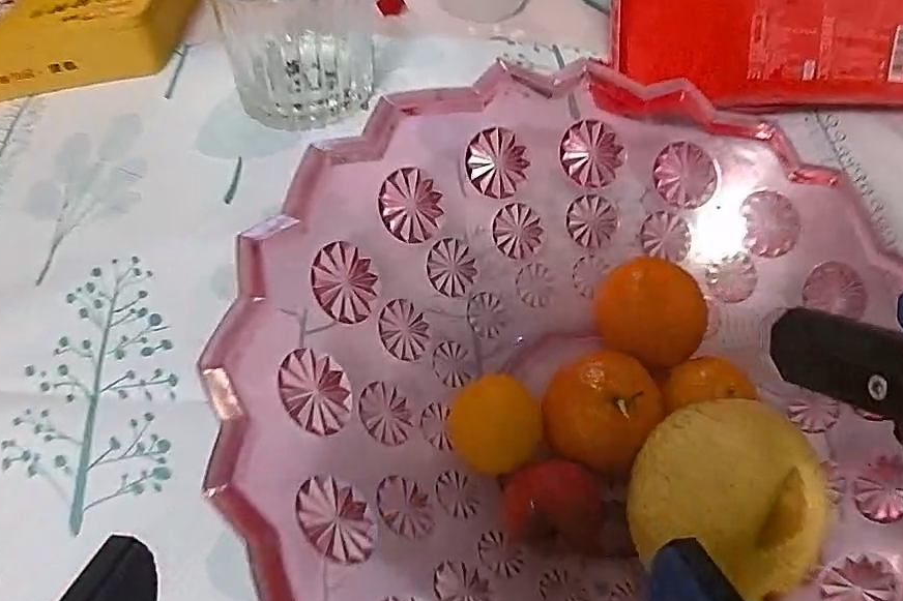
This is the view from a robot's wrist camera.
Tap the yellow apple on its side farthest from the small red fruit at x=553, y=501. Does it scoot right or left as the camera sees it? Left
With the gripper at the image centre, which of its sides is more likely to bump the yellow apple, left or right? Right
